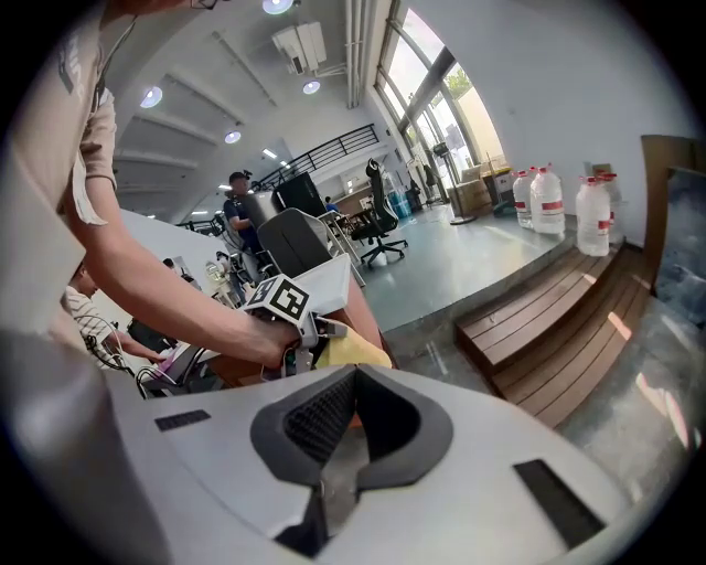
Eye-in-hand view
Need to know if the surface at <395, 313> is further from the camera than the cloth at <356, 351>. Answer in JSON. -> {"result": true}
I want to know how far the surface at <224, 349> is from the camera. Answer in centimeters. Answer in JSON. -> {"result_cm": 18.0}
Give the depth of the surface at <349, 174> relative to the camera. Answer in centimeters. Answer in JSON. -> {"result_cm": 543.9}
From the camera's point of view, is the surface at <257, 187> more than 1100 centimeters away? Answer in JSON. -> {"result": false}
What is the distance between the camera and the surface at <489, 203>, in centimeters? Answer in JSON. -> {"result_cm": 203.2}
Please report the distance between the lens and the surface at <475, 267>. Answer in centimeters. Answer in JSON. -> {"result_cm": 101.5}
